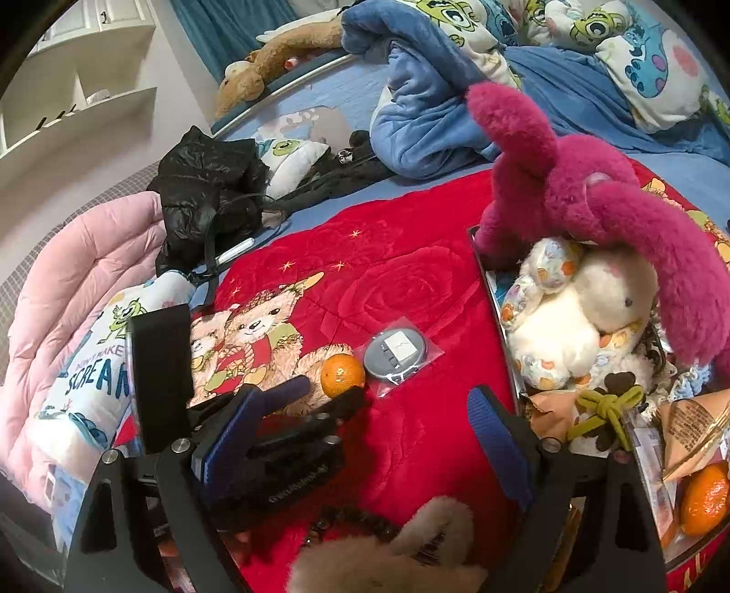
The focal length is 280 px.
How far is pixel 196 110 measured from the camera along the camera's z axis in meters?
0.94

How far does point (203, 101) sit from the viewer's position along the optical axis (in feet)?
3.08

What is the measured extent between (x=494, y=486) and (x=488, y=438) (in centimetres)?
7.0

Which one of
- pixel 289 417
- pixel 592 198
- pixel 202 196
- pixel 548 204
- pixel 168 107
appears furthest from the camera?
pixel 168 107

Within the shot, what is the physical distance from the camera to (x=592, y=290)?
103mm

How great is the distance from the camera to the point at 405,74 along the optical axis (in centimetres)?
47.3

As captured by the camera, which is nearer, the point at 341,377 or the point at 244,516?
the point at 244,516

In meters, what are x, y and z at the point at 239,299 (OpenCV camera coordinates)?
(-0.220, -0.019, 0.463)

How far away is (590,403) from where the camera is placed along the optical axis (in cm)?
9.2

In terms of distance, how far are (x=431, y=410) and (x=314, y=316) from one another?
0.20 m

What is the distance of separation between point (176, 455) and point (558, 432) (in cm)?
14.7

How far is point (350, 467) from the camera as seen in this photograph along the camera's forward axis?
173mm

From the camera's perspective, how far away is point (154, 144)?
1.06 m

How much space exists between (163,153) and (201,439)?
1744mm

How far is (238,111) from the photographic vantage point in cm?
92.2

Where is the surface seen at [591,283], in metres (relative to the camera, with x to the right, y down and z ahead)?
(0.111, -0.013, 0.104)

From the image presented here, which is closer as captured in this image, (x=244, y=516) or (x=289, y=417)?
(x=244, y=516)

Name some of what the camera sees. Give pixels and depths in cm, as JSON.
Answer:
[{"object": "tan furry toy", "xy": [410, 548], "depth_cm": 9.8}]
